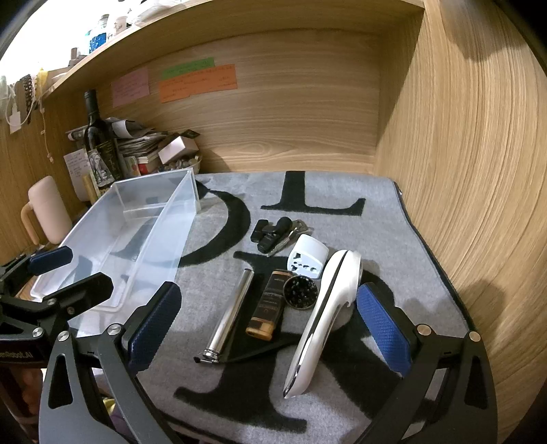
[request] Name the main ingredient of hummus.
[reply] Chickpeas
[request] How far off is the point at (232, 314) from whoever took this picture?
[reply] 180 millimetres
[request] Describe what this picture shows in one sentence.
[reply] A black gripper reaches toward a grey mat with black lettering, where several small items lie beside a clear plastic bin, with wooden panels around them.
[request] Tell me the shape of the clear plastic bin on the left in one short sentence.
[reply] It is a rectangular, open-topped box.
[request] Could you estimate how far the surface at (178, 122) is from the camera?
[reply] 453 millimetres
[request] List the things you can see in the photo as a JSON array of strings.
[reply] ["black gripper fingers", "grey mat with black lettering", "clear plastic bin", "dark bottle", "pink mug", "long white object", "small white block", "round black object", "brown and black object", "slim silver and black object", "keys", "stack of papers", "coloured paper notes", "wooden panels"]
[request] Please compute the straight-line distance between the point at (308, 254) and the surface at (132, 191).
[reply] 320 millimetres
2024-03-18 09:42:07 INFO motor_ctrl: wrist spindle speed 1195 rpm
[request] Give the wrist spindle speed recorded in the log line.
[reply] 1195 rpm
